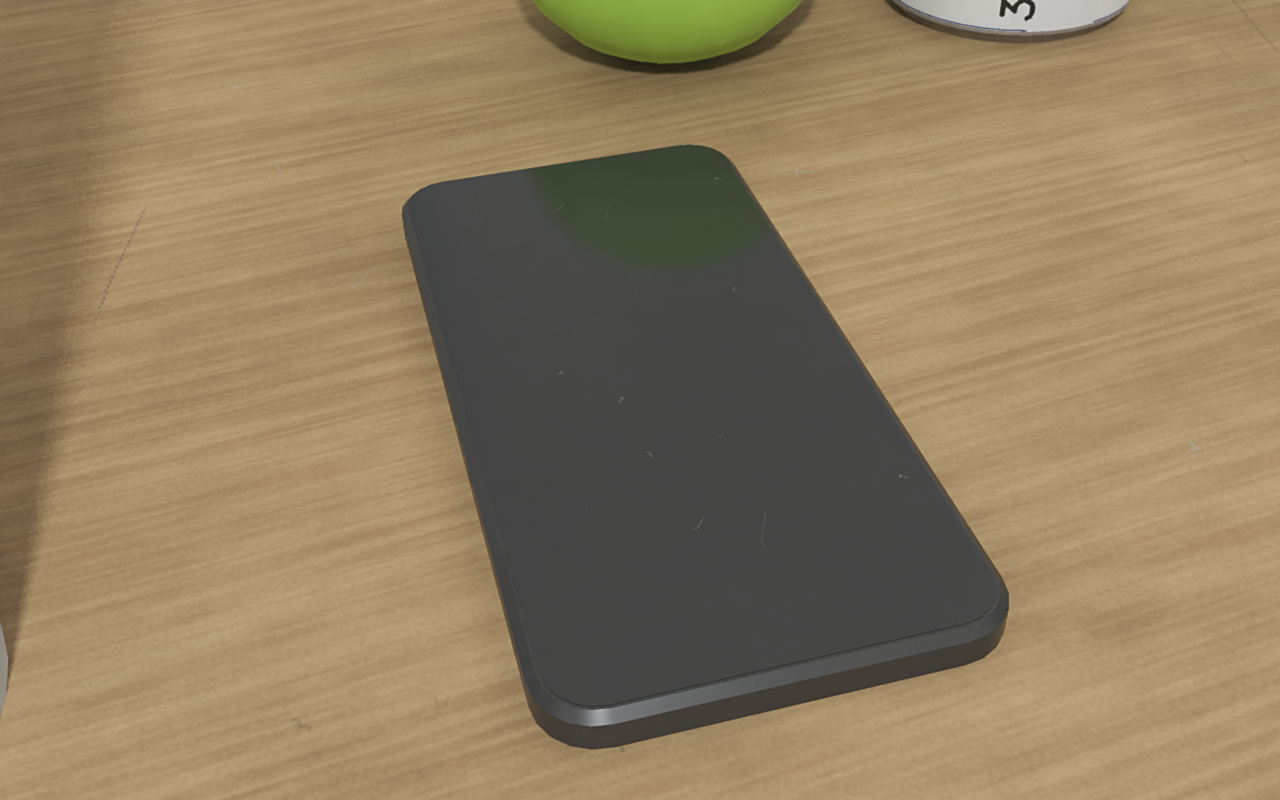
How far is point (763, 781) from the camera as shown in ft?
0.63

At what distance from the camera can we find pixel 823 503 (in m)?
0.22

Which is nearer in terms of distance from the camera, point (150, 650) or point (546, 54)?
point (150, 650)

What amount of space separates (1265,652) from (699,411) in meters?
0.09

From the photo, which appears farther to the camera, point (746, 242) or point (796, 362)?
point (746, 242)

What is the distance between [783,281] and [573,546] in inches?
3.10

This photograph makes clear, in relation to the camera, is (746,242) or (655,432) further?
(746,242)

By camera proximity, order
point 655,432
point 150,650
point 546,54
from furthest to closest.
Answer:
1. point 546,54
2. point 655,432
3. point 150,650

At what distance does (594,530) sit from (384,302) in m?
0.09

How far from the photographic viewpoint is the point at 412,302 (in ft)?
0.92

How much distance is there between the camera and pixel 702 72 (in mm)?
356

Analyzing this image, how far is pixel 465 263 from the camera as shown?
276 millimetres

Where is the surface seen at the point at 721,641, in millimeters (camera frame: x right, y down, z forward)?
(11, 34, 200)

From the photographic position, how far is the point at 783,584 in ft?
0.68

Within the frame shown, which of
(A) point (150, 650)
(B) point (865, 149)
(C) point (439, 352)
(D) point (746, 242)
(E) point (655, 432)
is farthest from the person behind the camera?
(B) point (865, 149)

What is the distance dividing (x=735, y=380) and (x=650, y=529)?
0.04 metres

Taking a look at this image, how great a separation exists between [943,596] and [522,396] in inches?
3.14

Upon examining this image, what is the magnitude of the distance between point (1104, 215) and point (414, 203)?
0.14 meters

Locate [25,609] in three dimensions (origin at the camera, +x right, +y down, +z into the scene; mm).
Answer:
(-94, 32, 219)

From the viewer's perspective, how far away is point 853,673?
0.20m

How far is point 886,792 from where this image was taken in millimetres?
190

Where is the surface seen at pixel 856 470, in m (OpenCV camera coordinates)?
(0.034, 0.011, 0.227)

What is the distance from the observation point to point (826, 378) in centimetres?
24.6
